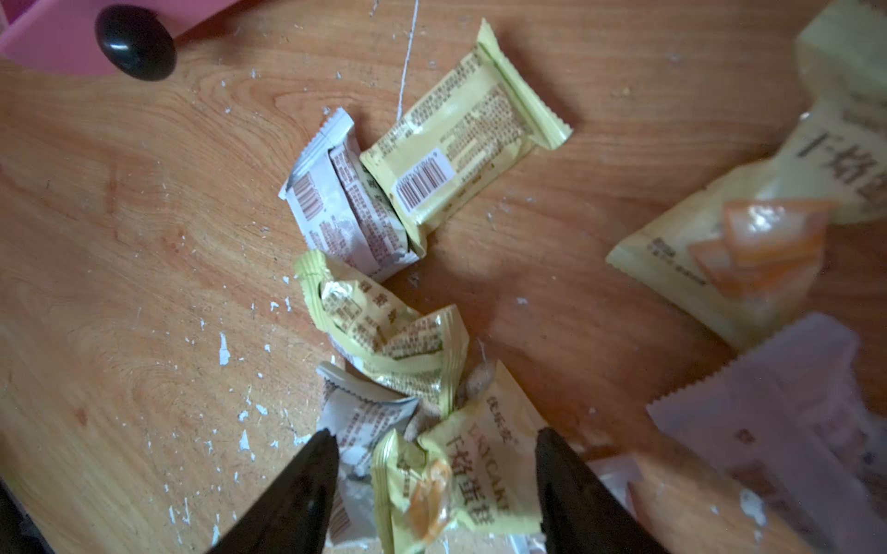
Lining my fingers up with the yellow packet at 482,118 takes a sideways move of 2 centimetres to the right.
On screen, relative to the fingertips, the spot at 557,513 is lower.
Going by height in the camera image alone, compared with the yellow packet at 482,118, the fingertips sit lower.
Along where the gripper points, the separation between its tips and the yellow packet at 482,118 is 8 centimetres.
